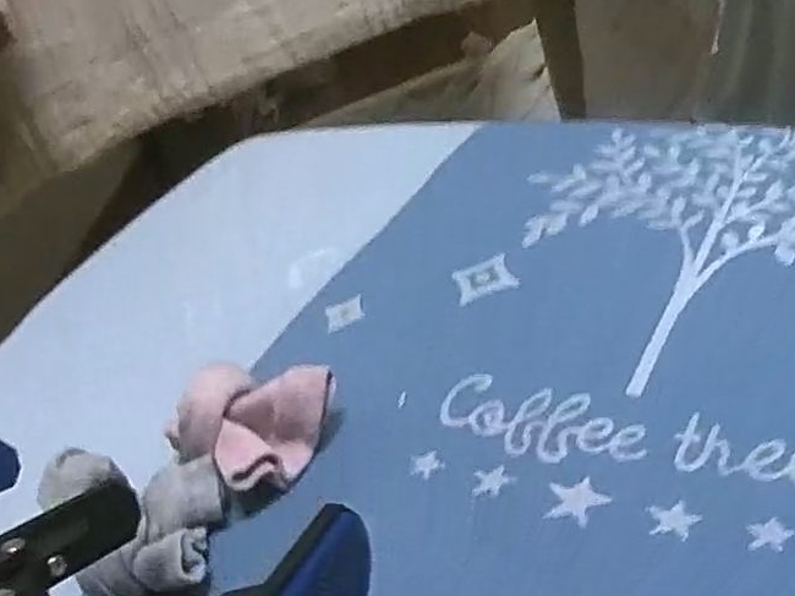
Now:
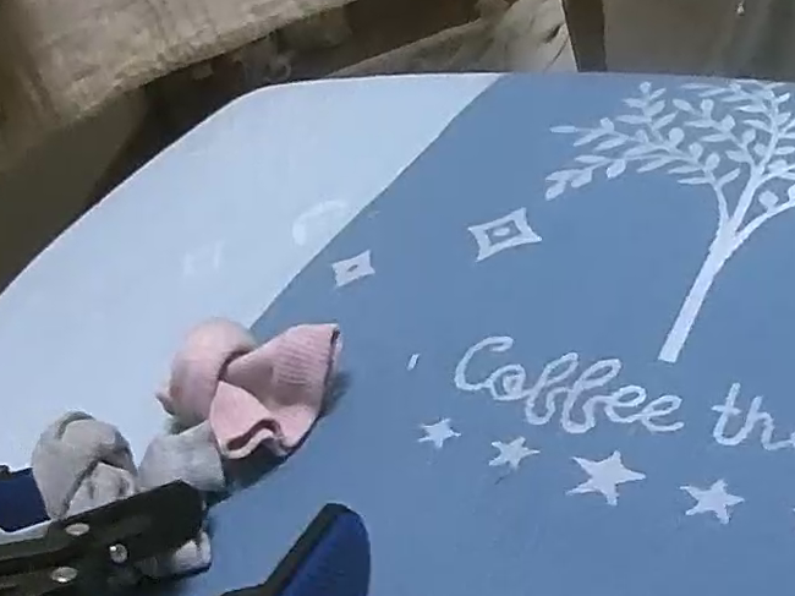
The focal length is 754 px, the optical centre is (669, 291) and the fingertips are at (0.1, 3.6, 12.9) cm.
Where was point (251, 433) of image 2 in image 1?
[254, 467]
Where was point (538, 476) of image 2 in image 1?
[516, 502]
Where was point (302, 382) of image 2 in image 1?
[300, 420]
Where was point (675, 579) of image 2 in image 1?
[642, 595]
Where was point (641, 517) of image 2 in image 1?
[609, 537]
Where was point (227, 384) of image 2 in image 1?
[231, 422]
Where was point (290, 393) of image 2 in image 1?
[289, 430]
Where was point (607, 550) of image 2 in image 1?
[579, 569]
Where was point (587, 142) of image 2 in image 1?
[562, 189]
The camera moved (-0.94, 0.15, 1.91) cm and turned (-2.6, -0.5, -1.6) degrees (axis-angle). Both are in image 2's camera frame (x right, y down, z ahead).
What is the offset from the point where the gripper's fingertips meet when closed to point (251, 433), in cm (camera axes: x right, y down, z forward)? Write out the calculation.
In image 1: (254, 467)
Lens distortion: too large to triangulate
Estimated depth ≈ 19.8 cm
Right of the camera ≈ -12.5 cm
Down from the camera ≈ 4.2 cm
Offset = (right, down, depth) - fingertips = (-12.5, 4.2, 19.8) - (0.1, 3.6, 12.9) = (-12.6, 0.6, 6.9) cm
Between the fingers? no
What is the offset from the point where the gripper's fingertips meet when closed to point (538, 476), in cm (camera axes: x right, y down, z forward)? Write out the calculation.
In image 1: (516, 502)
Lens distortion: too large to triangulate
Estimated depth ≈ 19.7 cm
Right of the camera ≈ -3.5 cm
Down from the camera ≈ 5.0 cm
Offset = (right, down, depth) - fingertips = (-3.5, 5.0, 19.7) - (0.1, 3.6, 12.9) = (-3.6, 1.4, 6.8) cm
Between the fingers? no
